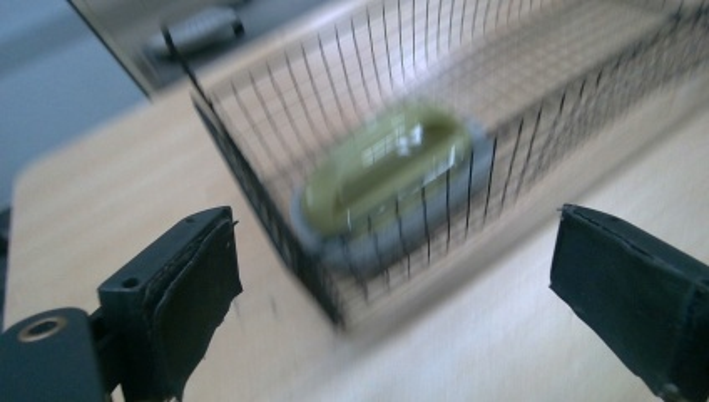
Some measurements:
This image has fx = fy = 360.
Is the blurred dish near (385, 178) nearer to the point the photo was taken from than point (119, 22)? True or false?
true
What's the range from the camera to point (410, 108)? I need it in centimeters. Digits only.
22.9
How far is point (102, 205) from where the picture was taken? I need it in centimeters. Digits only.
31.6
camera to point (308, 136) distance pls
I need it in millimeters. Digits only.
307
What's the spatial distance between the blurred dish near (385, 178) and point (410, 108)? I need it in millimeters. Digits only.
51
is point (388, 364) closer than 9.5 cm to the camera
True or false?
false
